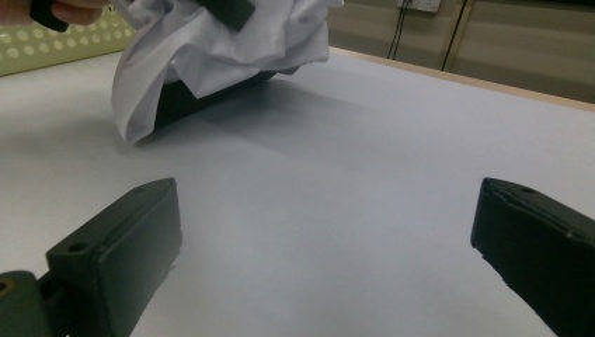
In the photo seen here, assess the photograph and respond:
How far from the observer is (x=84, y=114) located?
278mm

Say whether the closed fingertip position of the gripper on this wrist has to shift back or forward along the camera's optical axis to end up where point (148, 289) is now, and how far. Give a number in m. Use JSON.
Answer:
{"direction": "back", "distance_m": 0.042}

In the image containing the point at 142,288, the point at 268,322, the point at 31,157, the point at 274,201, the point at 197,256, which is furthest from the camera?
the point at 31,157

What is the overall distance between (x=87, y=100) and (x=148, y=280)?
0.995ft

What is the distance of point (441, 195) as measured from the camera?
207 mm

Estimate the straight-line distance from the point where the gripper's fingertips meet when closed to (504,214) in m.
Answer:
0.06

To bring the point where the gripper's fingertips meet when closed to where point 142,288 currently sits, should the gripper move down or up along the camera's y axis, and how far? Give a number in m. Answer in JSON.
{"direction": "down", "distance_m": 0.019}

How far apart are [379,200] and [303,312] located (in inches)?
3.65

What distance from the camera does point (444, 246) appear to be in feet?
0.57

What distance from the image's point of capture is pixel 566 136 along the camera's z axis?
282 millimetres

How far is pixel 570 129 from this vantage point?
29.3cm

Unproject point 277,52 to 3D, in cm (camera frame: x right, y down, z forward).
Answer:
(-1.4, -8.6, 22.6)

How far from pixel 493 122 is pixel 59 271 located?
347 mm

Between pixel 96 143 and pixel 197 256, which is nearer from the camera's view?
pixel 197 256

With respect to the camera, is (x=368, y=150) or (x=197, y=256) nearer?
(x=197, y=256)

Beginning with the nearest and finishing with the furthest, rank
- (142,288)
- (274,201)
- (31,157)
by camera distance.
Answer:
(142,288) < (274,201) < (31,157)

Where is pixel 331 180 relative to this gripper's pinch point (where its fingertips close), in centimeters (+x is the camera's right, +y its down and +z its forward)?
(1.6, 0.0, 10.4)

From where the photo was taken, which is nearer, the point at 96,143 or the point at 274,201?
the point at 274,201

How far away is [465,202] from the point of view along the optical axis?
203mm

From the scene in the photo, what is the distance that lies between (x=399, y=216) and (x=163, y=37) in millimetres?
202

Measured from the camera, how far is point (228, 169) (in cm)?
22.1

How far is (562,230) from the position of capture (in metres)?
0.07

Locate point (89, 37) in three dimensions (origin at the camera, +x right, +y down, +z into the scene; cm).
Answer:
(-26.7, -17.0, 38.9)

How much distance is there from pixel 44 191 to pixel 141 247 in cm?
18.1

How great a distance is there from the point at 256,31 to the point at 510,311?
0.754ft

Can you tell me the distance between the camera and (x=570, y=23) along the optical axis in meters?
1.11

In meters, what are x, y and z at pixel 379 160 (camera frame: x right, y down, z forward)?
(0.065, -0.006, 0.238)
